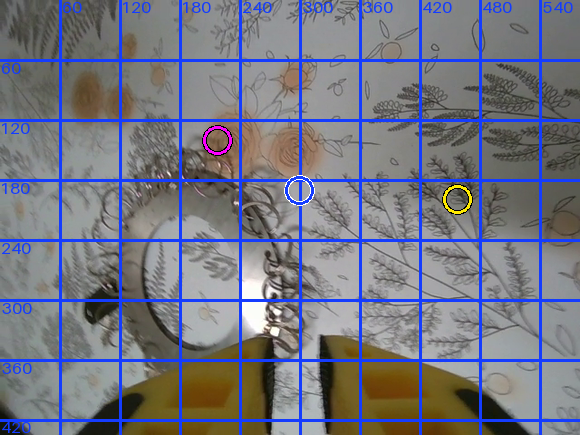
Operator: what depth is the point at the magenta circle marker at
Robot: 208 millimetres
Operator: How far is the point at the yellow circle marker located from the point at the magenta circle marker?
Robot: 134 millimetres
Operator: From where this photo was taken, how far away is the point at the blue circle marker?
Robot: 184 millimetres
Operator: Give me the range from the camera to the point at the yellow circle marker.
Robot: 148 millimetres
